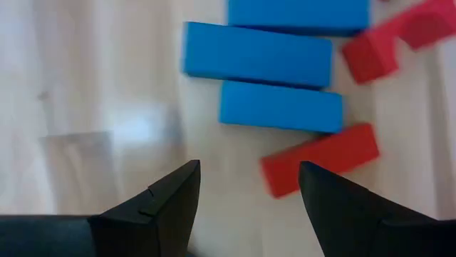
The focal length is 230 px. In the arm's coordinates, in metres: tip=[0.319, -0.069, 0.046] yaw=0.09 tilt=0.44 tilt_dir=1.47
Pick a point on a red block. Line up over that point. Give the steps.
Red block: at (347, 149)
Spot straight below the gripper: (240, 165)
Gap right in the image ≈ 0.065 m
Gap up in the image ≈ 0.010 m
Image right, in the arm's axes = (cos(yaw), sin(yaw)) = (cos(0.09), sin(0.09)) = (0.996, 0.090)
Image up, in the arm's axes = (-sin(yaw), cos(yaw)) = (-0.090, 0.996)
Move = gap right × image right + gap up × image up = 0.065 × (0.996, 0.090) + 0.010 × (-0.090, 0.996) = (0.064, 0.016) m
Target = tip + move = (0.319, -0.069) + (0.064, 0.016) = (0.383, -0.053) m
Distance to move = √(0.064² + 0.016²) = 0.066 m
Lined up already (within 0.02 m)? 0.066 ≥ 0.02, so no
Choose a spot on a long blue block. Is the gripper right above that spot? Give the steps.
Long blue block: at (257, 104)
Spot straight below the gripper: (240, 165)
Gap right in the image ≈ 0.007 m
Gap up in the image ≈ 0.036 m
Image right, in the arm's axes = (cos(yaw), sin(yaw)) = (cos(0.09), sin(0.09)) = (0.996, 0.090)
Image up, in the arm's axes = (-sin(yaw), cos(yaw)) = (-0.090, 0.996)
Move = gap right × image right + gap up × image up = 0.007 × (0.996, 0.090) + 0.036 × (-0.090, 0.996) = (0.004, 0.036) m
Target = tip + move = (0.319, -0.069) + (0.004, 0.036) = (0.323, -0.033) m
Distance to move = √(0.004² + 0.036²) = 0.036 m
Lined up (within 0.02 m)? 0.036 ≥ 0.02, so no
